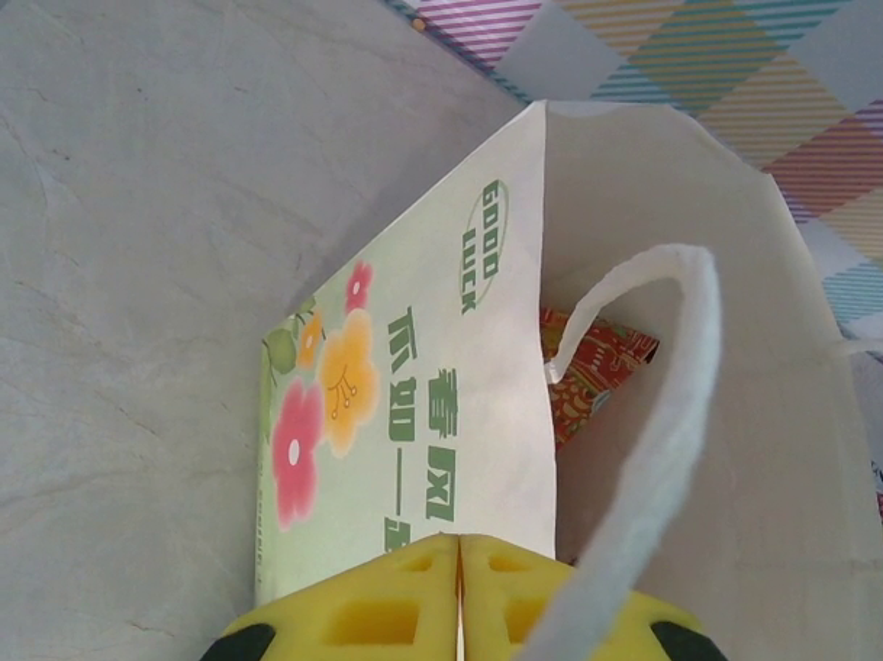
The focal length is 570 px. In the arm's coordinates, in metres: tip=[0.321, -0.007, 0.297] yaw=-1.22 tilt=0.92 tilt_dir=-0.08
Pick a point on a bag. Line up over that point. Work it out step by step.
Bag: pixel (408, 412)
Going straight down, the gripper lands at: (223, 562)
Gap right in the image: about 0.020 m
Gap up in the image: about 0.042 m
Image right, in the arm's axes = (cos(yaw), sin(yaw)) = (cos(-1.22), sin(-1.22)) = (0.344, -0.939)
Image up, in the arm's axes = (-sin(yaw), cos(yaw)) = (0.939, 0.344)
Move = gap right * image right + gap up * image up = 0.020 * (0.344, -0.939) + 0.042 * (0.939, 0.344) = (0.046, -0.004) m
New position = tip + move = (0.321, -0.007) + (0.046, -0.004) = (0.367, -0.011) m
Length of the move = sqrt(0.046^2 + (-0.004)^2) = 0.046 m
Lined up to begin with (within 0.02 m)? 0.046 >= 0.02, so no
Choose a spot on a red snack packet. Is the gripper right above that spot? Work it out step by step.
Red snack packet: pixel (611, 354)
Going straight down, the gripper lands at: (223, 562)
Gap right in the image: about 0.126 m
Gap up in the image: about 0.085 m
Image right, in the arm's axes = (cos(yaw), sin(yaw)) = (cos(-1.22), sin(-1.22)) = (0.344, -0.939)
Image up, in the arm's axes = (-sin(yaw), cos(yaw)) = (0.939, 0.344)
Move = gap right * image right + gap up * image up = 0.126 * (0.344, -0.939) + 0.085 * (0.939, 0.344) = (0.123, -0.089) m
New position = tip + move = (0.321, -0.007) + (0.123, -0.089) = (0.444, -0.096) m
Length of the move = sqrt(0.123^2 + (-0.089)^2) = 0.152 m
Lined up (within 0.02 m)? 0.152 >= 0.02, so no
